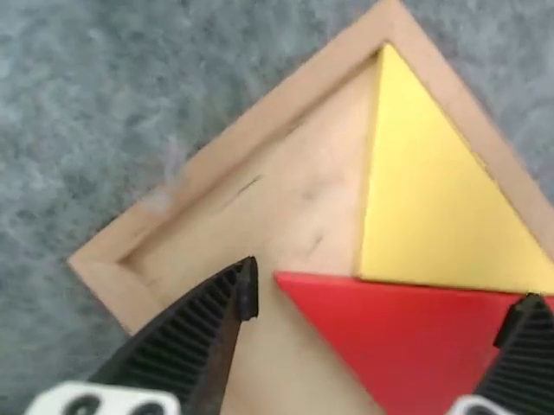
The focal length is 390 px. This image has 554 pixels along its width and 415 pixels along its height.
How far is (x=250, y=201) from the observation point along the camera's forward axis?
120mm

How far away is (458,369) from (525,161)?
0.233ft

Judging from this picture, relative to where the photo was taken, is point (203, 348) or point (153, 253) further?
point (153, 253)

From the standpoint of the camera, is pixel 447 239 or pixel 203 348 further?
pixel 447 239

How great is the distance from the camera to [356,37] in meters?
0.113

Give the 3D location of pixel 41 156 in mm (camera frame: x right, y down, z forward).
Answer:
(-72, -15, 115)

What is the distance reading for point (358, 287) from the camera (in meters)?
0.118

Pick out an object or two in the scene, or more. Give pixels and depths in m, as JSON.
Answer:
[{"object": "red triangle", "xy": [407, 336], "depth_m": 0.122}, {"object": "tray", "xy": [286, 199], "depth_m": 0.121}, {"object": "yellow triangle", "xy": [424, 189], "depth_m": 0.118}]

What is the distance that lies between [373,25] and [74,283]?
11.7 cm

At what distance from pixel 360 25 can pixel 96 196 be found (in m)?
0.092

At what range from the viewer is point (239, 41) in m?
0.118

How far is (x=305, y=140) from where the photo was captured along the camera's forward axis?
12.0 cm

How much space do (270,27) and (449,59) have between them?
0.057m

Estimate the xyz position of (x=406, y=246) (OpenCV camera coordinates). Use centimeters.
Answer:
(3.7, 1.2, 11.8)

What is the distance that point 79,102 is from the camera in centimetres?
11.5

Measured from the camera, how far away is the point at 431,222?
0.389ft

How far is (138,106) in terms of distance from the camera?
116 millimetres
